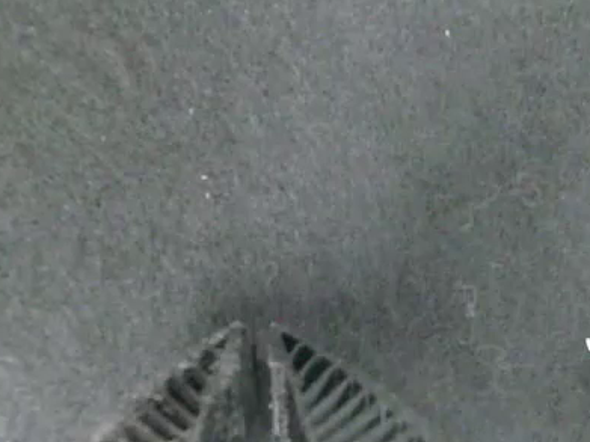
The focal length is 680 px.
Point (255, 115) sits 0.13 meters from the camera.
The direct distance between point (11, 273) and point (275, 205) works out to 0.05 meters.
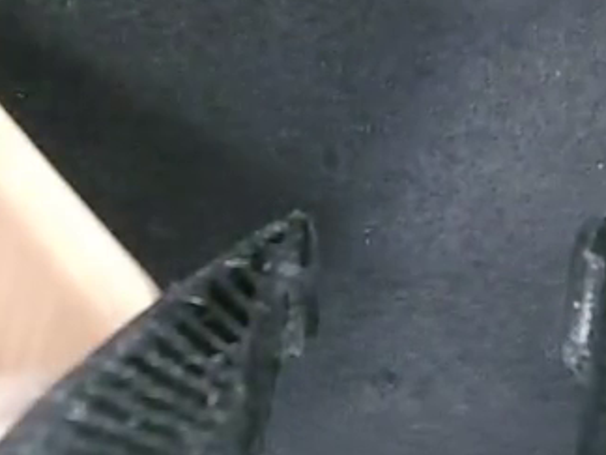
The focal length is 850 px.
Point (320, 358) sits 0.23 meters from the camera.
The direct distance between point (320, 358) and point (333, 57) works out to 0.09 meters.
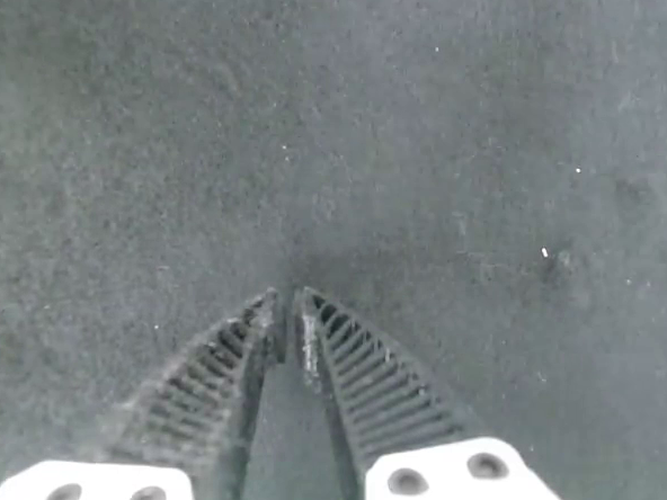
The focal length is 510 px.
Point (358, 306) sits 0.15 meters from the camera.
The direct distance between point (358, 306) and point (556, 131) works out to 0.09 meters.
